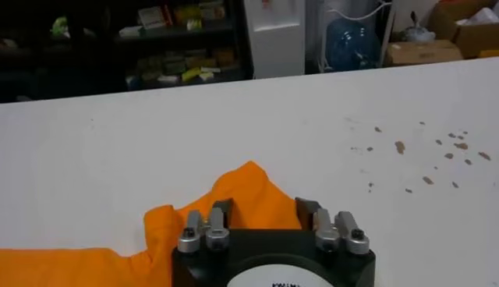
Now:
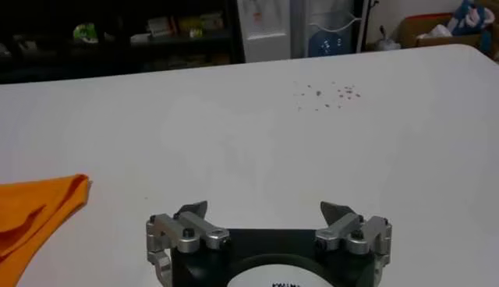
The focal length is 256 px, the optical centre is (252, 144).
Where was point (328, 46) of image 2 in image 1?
[349, 38]
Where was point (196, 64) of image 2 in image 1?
[196, 60]
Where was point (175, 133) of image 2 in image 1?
[132, 238]
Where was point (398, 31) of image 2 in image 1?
[430, 16]
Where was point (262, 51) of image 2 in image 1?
[271, 44]
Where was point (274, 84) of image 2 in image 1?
[312, 124]
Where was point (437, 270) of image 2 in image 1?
out of view
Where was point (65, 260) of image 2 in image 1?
out of view
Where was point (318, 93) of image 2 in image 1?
[401, 147]
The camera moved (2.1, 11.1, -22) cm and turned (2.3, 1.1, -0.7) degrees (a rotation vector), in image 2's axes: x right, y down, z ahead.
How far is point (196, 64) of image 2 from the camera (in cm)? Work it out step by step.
Match in image 1: (196, 60)
Lens distortion: small
With the camera's turn undone = (196, 60) rotated by (-2.3, -1.1, 0.7) degrees = (193, 70)
Shift in y = 70 - 64 = 6 px, too small to triangulate
Depth by eye ~ 194.4 cm
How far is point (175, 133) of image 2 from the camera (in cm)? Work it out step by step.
Match in image 1: (132, 238)
Lens distortion: small
With the camera's turn undone = (132, 238) rotated by (-2.3, -1.1, 0.7) degrees = (123, 249)
Shift in y = 249 - 133 = 116 px
Pixels from centre = 249 - 144 = 105 px
Depth = (focal length * move down - pixels from centre * move ahead) / shift = (256 * 11.1 - 105 * (-22)) / 116 = (2841.6 - (-2310)) / 116 = 5151.6 / 116 = 44.4 cm
